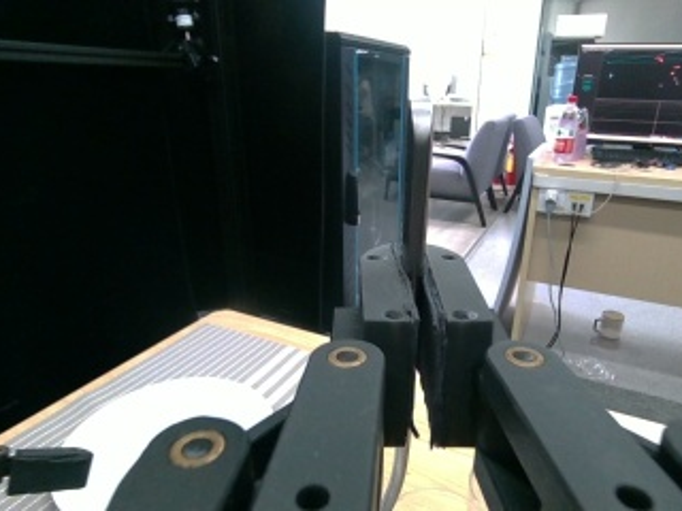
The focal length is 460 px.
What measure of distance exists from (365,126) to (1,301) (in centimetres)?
118.9

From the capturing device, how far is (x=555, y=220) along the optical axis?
151.8 cm

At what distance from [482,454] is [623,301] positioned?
8.292ft

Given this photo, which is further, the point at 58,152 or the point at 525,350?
the point at 58,152

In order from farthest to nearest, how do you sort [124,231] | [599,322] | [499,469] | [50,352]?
[599,322] > [124,231] > [50,352] > [499,469]

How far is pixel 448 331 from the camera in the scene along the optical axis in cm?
7.7

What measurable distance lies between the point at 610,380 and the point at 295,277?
1201 millimetres

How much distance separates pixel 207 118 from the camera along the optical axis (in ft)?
5.07

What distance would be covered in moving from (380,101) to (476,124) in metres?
3.43

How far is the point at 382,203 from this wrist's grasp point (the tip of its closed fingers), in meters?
1.87

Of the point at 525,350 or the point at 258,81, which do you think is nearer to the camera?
the point at 525,350

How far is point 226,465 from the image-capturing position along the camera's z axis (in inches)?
2.12

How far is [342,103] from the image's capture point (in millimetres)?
1484

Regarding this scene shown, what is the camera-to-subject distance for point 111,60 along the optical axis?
1.20m

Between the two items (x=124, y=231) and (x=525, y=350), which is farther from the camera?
(x=124, y=231)

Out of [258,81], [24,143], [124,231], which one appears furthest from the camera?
[258,81]

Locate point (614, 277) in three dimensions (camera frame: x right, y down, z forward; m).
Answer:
(0.918, 0.075, 1.491)

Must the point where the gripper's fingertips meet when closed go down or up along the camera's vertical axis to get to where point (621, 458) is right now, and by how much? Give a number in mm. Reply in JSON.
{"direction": "down", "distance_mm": 17}

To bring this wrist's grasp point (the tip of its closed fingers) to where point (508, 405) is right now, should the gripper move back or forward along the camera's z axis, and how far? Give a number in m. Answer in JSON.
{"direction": "back", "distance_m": 0.048}

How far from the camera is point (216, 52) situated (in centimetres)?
142.0

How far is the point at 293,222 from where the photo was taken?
1599 millimetres

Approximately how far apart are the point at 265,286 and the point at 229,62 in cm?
77.4

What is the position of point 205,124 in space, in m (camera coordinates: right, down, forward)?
(-0.442, -0.431, 1.548)

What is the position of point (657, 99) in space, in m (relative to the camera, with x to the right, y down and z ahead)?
(1.143, -0.567, 1.592)

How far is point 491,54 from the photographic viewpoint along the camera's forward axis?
461.7 centimetres

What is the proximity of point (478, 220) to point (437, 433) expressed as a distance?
3.62 meters

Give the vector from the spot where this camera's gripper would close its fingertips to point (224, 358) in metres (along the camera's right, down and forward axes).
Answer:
(-0.169, 0.131, 0.515)
